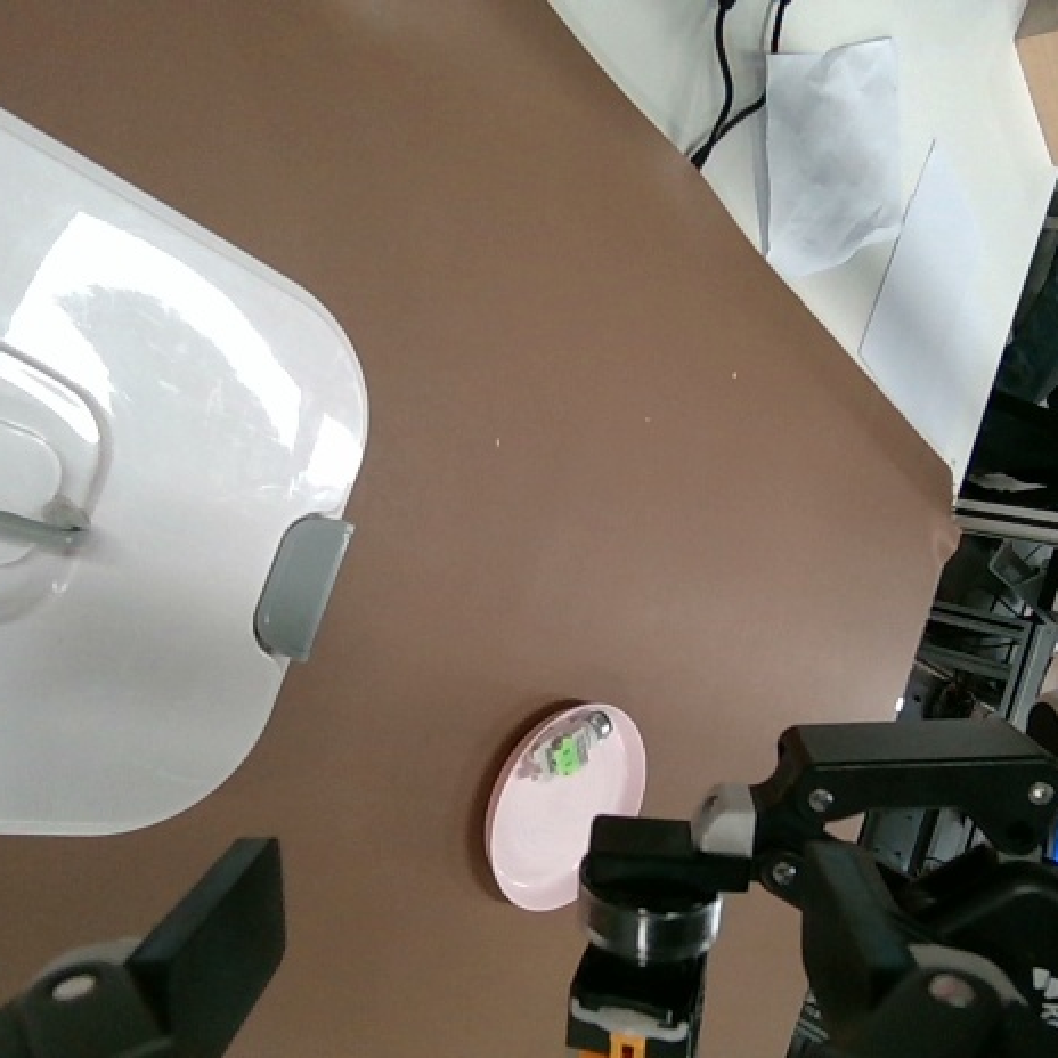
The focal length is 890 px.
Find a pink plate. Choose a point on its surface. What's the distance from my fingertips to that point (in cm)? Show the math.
Where the fingertips would meet: at (542, 891), depth ≈ 16.4 cm
Pink plate: at (536, 826), depth ≈ 73.5 cm
Ahead = object depth - fingertip depth = 73.5 - 16.4 = 57.1 cm
Right of the fingertips ≈ -4.0 cm
Down from the fingertips ≈ 16.2 cm
Distance = √(ahead² + right² + down²) = √(57.1² + (-4.0)² + 16.2²) = 59.5 cm
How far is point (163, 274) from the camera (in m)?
0.322
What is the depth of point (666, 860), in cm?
30.5
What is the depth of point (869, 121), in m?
0.916
